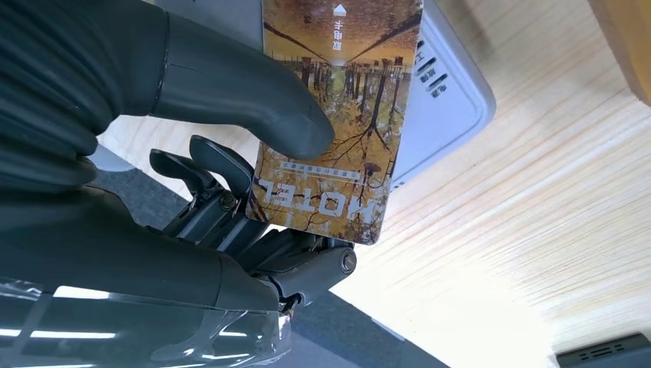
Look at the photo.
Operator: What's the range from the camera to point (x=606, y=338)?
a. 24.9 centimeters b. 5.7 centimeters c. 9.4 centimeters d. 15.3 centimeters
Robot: a
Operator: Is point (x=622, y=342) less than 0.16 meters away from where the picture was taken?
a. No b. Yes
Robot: a
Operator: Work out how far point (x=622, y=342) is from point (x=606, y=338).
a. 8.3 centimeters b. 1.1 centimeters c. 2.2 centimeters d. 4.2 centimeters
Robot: b
